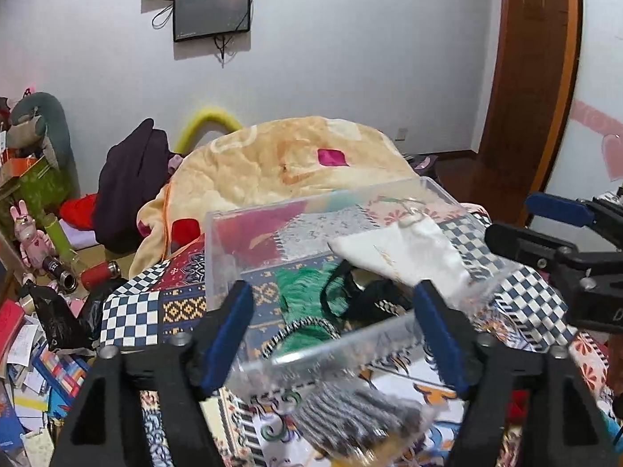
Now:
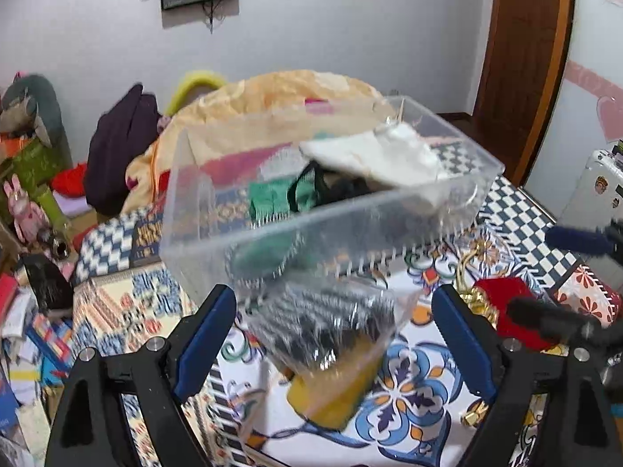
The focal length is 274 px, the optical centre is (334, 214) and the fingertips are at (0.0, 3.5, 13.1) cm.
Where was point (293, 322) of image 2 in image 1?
[338, 427]
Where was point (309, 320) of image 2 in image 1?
[352, 426]
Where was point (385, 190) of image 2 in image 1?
[413, 297]
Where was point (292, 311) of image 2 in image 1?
[334, 415]
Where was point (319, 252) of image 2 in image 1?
[351, 354]
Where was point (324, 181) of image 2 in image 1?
[354, 282]
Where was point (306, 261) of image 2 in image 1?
[338, 360]
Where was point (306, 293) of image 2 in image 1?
[344, 397]
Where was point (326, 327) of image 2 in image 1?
[367, 433]
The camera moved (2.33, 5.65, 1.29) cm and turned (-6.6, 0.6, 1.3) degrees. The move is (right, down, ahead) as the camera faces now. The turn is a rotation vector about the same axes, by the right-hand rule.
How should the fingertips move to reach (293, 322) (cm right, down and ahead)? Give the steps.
In image 1: (338, 427)
Lens distortion: too large to triangulate
Depth ~ 12.5 cm
Right of the camera ~ -2.0 cm
Down from the camera ~ 5.3 cm
From the fingertips = (right, down, depth) - fingertips = (-2.0, 5.3, 12.5) - (0.0, 3.5, 13.1) = (-2.0, 1.8, -0.6) cm
Is that point where the fingertips would close? maybe
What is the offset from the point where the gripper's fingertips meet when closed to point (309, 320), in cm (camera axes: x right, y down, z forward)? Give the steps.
In image 1: (352, 426)
Lens distortion: too large to triangulate
Depth ~ 12.3 cm
Right of the camera ~ -1.2 cm
Down from the camera ~ 5.1 cm
From the fingertips = (right, down, depth) - fingertips = (-1.2, 5.1, 12.3) - (0.0, 3.5, 13.1) = (-1.2, 1.6, -0.8) cm
Is that point where the fingertips would close? maybe
